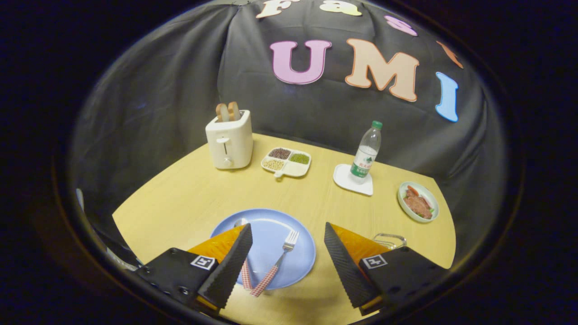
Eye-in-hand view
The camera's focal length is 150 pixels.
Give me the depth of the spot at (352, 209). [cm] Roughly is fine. 36 cm
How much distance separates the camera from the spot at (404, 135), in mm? 520 mm
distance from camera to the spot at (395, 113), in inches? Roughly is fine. 19 in
